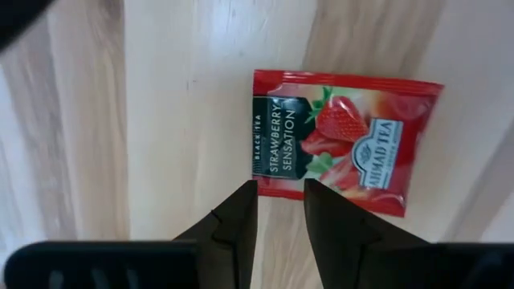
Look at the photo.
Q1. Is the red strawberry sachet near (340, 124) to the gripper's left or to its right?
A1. right

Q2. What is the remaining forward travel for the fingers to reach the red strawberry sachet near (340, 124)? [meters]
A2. 0.018

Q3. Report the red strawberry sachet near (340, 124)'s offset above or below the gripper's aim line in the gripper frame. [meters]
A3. 0.025 up

